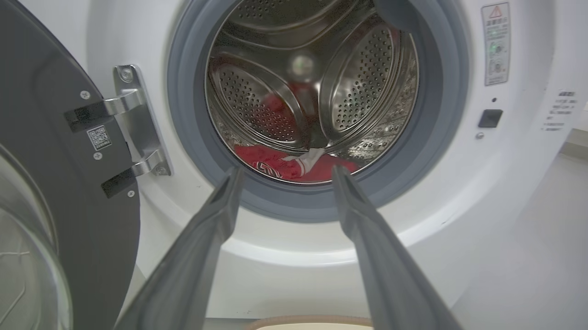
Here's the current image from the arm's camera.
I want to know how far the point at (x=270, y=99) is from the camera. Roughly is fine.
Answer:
Close to 26 in.
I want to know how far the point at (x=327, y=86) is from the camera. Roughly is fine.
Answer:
Close to 25 in.
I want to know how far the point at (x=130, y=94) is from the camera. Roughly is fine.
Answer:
Close to 10 in.
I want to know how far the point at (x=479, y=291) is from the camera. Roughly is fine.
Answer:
Close to 22 in.
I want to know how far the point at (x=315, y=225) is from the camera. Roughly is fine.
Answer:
Close to 14 in.
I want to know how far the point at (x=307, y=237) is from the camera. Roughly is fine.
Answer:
Close to 15 in.
